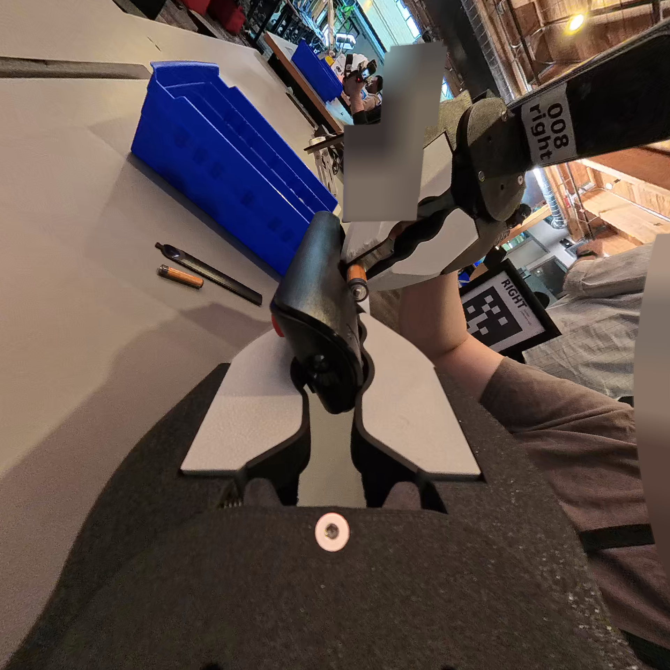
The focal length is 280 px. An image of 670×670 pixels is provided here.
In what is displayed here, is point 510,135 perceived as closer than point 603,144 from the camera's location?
No

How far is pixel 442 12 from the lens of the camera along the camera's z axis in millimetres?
4171

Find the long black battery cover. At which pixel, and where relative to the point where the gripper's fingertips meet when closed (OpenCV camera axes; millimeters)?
(210, 273), offset (-148, -65, 192)

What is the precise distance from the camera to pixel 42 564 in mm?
145

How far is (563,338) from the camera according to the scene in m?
0.892

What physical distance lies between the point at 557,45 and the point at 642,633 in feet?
21.575

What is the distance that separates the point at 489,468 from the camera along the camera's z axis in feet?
0.211

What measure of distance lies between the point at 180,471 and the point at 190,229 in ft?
1.204

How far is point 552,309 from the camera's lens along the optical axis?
102.2 cm

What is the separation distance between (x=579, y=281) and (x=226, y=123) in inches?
45.74

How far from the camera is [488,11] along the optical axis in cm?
399.4

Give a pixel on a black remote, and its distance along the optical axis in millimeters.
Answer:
(313, 275), 93 millimeters

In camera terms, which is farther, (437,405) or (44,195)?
(44,195)

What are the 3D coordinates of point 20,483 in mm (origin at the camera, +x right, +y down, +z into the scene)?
(-171, 81, 153)

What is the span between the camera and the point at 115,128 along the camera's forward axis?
13.63 inches

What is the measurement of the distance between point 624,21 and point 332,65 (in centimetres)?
334.2

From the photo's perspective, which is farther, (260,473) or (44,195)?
(44,195)

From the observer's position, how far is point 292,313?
7.5 centimetres

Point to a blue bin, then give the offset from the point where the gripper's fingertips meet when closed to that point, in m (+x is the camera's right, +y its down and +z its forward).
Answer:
[224,152], offset (-0.130, -0.210, 0.191)

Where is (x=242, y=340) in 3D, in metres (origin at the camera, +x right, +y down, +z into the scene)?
(-0.108, 0.006, 0.327)
